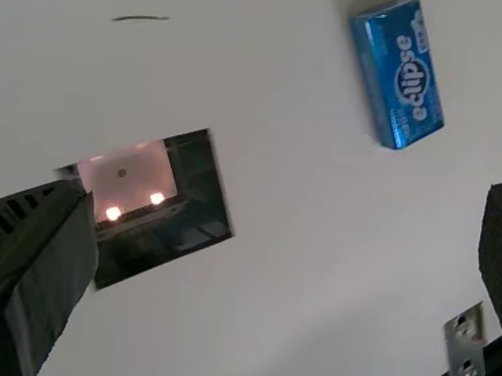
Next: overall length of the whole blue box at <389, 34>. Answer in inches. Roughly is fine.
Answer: 3 inches
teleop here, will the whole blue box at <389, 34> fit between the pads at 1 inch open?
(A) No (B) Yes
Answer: A
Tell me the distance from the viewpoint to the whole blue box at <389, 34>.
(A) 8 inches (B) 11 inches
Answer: B
